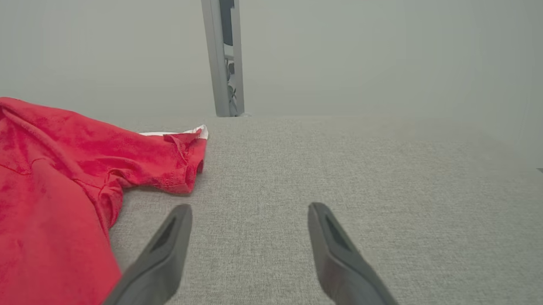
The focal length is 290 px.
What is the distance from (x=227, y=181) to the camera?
26.0 centimetres

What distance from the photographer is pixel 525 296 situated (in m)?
0.176

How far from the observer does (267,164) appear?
0.288m

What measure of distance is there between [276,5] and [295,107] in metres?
0.212

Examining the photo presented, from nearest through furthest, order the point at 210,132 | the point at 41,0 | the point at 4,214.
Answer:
the point at 4,214 → the point at 210,132 → the point at 41,0

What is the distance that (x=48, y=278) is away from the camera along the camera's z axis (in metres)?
0.148

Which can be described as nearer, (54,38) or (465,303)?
(465,303)

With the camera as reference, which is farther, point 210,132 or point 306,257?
point 210,132

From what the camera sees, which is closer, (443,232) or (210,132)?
(443,232)

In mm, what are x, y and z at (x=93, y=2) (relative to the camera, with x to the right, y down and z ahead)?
(-346, -293, 566)

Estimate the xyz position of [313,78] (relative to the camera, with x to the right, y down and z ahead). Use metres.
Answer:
(0.091, -0.162, 0.671)

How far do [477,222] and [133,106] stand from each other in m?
0.676

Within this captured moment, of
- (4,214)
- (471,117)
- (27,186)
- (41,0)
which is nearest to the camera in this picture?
(4,214)

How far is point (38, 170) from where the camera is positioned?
22.0 cm

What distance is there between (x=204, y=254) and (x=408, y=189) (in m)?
0.183

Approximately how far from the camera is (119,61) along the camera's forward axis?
2.041 ft

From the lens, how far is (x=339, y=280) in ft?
0.251

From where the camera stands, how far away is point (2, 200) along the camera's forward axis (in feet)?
0.701

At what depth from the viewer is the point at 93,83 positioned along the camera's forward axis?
0.639 metres

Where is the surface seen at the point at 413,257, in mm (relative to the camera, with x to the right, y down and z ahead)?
(96, 72, 197)

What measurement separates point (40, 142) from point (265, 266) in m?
0.248

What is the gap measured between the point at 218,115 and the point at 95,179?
49.6 cm

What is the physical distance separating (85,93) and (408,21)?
70.6 centimetres
